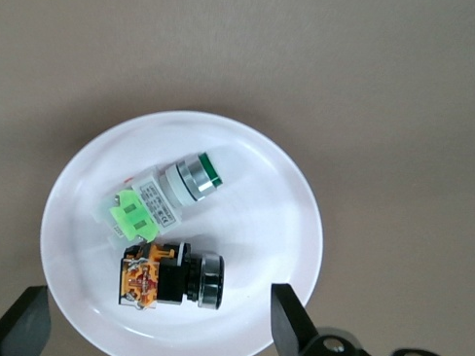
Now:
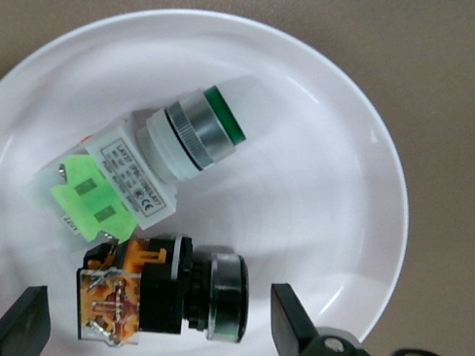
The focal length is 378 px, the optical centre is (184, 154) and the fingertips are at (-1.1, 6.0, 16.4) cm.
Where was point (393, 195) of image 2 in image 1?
[313, 223]
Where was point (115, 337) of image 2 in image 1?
[141, 304]
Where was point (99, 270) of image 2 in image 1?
[134, 259]
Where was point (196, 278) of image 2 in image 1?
[192, 267]
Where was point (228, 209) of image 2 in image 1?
[213, 224]
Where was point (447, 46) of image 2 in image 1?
[345, 130]
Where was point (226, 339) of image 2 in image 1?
[209, 307]
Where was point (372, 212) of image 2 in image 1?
[303, 231]
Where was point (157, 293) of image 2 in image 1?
[168, 274]
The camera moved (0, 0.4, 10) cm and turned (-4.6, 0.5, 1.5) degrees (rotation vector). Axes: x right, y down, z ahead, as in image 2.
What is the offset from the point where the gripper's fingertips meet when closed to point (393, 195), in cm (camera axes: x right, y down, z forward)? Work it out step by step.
Same point in image 1: (313, 223)
Lens distortion: small
Without the rotation = (313, 223) rotated by (4.6, -0.5, -1.5) degrees = (309, 189)
Disparity in x = 309 − 393 = -84 px
Pixels from centre = 309 − 184 = 125 px
Depth = (focal length × move right − pixels from centre × move ahead) ÷ disparity = (378 × 0 − 125 × 10) ÷ (-84) = (0 − 1250) ÷ (-84) = -1250 ÷ (-84) = 14.9 cm
Right of the camera = (x − centre x) × depth ÷ focal length = (393 − 184) × 14.9 ÷ 378 = 8.2 cm
Down from the camera = (y − centre y) × depth ÷ focal length = (195 − 154) × 14.9 ÷ 378 = 1.6 cm
Offset = (right, down, depth) − fingertips = (8.2, 1.6, 14.9) − (-1.1, 6.0, 16.4) = (9.3, -4.4, -1.5) cm
Between the fingers? no
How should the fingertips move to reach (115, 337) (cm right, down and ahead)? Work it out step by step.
Same point in image 1: (141, 304)
Lens distortion: small
Without the rotation = (141, 304) rotated by (4.6, -0.5, -1.5) degrees = (142, 271)
Disparity in y = 271 − 337 = -66 px
Pixels from centre = 271 − 154 = 117 px
Depth = (focal length × move down − pixels from centre × move ahead) ÷ disparity = (378 × 0.4 − 117 × 10) ÷ (-66) = (151.2 − 1170) ÷ (-66) = -1018.8 ÷ (-66) = 15.4 cm
Right of the camera = (x − centre x) × depth ÷ focal length = (115 − 184) × 15.4 ÷ 378 = -2.8 cm
Down from the camera = (y − centre y) × depth ÷ focal length = (337 − 154) × 15.4 ÷ 378 = 7.5 cm
Offset = (right, down, depth) − fingertips = (-2.8, 7.5, 15.4) − (-1.1, 6.0, 16.4) = (-1.7, 1.5, -1.0) cm
Between the fingers? maybe
